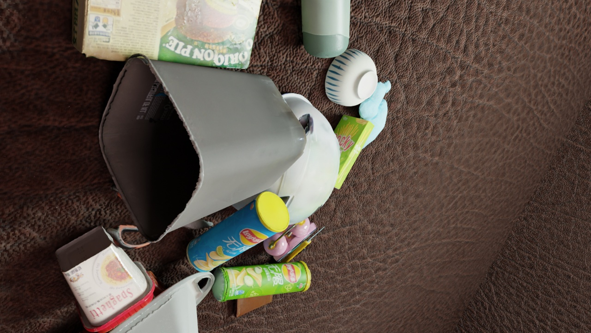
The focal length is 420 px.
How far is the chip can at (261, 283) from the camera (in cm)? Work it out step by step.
Edge pixels: (212, 286), (311, 277)
True span across the view ≈ 21.9 cm
Span in pixels = √((311 - 212)² + (286 - 277)²) = 99 px
Depth = focal length × true span / span in pixels = 420 × 21.9 / 99 = 92.9 cm
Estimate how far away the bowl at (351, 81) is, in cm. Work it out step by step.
Edge pixels: (351, 48), (351, 106)
True span across the view ≈ 11.8 cm
Span in pixels = 106 - 48 = 58 px
Depth = focal length × true span / span in pixels = 420 × 11.8 / 58 = 85.4 cm
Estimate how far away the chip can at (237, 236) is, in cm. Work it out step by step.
Edge pixels: (187, 257), (285, 204)
True span across the view ≈ 19.8 cm
Span in pixels = √((285 - 187)² + (257 - 204)²) = 111 px
Depth = focal length × true span / span in pixels = 420 × 19.8 / 111 = 74.9 cm
